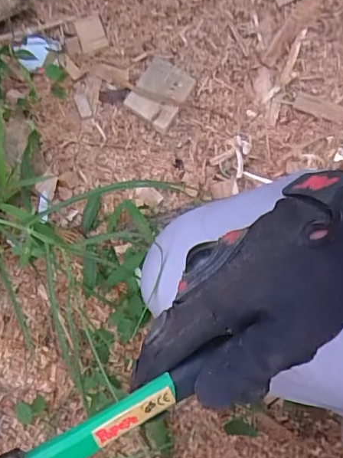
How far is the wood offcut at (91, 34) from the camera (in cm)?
88.3
